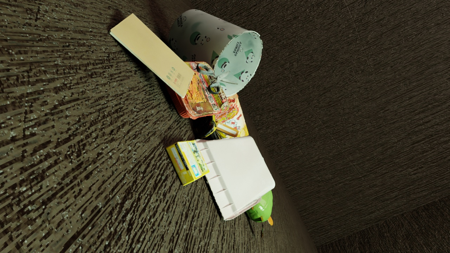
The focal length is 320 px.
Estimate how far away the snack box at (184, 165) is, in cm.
71.6
